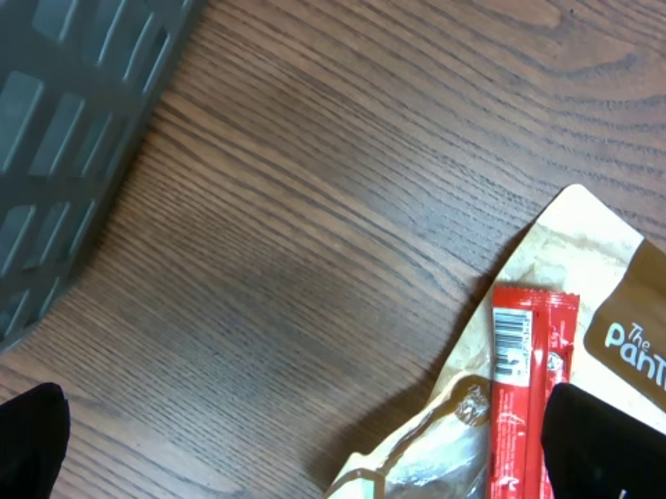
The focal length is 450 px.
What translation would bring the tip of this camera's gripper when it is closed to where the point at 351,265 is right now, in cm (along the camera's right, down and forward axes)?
(1.7, -2.6, 13.2)

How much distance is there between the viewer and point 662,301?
216 millimetres

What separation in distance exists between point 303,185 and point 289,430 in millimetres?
128

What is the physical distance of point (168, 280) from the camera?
228mm

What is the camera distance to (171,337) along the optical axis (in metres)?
0.230

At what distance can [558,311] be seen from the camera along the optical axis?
0.656 feet

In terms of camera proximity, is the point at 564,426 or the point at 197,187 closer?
the point at 564,426

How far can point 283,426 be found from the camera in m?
0.234

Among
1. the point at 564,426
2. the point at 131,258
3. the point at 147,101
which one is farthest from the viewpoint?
the point at 131,258

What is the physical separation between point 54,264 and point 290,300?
10.9 cm

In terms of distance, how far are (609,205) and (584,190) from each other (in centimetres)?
1.4

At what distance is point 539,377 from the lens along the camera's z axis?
0.656ft

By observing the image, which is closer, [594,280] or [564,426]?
[564,426]

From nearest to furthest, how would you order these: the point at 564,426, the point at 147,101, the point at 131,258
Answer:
the point at 564,426 → the point at 147,101 → the point at 131,258

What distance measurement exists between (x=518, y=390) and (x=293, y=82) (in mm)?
175

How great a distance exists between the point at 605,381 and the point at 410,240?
0.104 m

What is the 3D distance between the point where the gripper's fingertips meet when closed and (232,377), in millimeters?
148

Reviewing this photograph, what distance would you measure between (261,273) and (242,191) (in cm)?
4.2

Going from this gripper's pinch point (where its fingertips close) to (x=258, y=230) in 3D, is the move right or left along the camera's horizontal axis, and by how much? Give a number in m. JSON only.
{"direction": "left", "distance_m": 0.030}

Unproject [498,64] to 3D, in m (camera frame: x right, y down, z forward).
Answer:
(0.078, -0.088, 0.219)

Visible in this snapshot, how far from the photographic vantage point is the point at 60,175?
149 mm

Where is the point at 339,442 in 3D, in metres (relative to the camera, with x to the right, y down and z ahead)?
(0.003, 0.101, 0.235)

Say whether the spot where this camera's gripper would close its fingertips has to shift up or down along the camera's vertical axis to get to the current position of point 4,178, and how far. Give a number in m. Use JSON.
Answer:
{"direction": "up", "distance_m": 0.054}

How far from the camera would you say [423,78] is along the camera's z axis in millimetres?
219

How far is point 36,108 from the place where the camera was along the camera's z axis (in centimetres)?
11.6

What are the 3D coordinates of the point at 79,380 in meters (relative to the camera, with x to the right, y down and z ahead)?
(-0.138, 0.071, 0.233)
